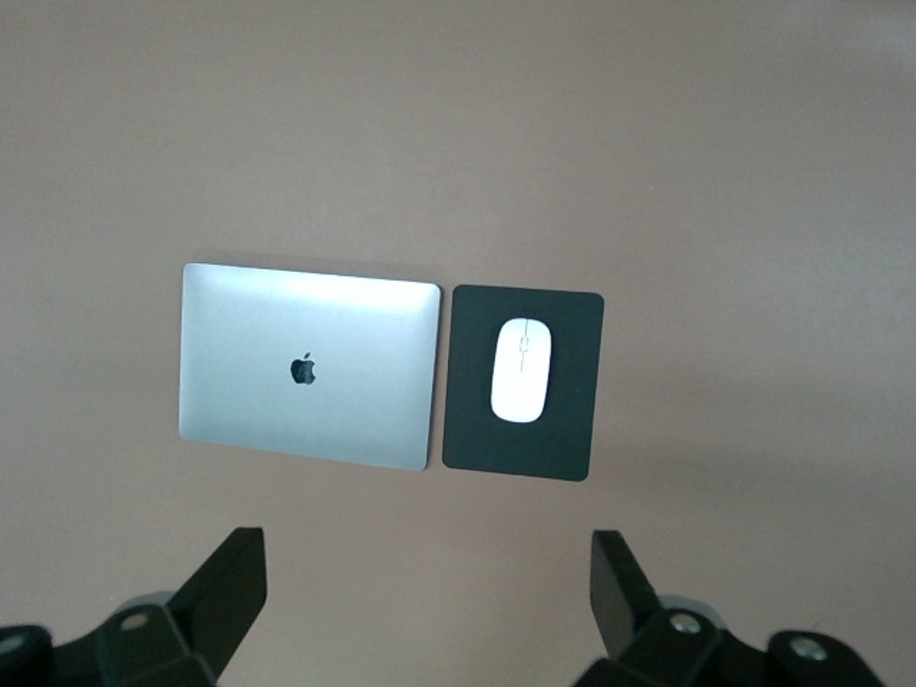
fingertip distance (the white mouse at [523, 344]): 17.6 inches
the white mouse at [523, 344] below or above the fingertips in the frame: above
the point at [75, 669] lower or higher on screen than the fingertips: lower
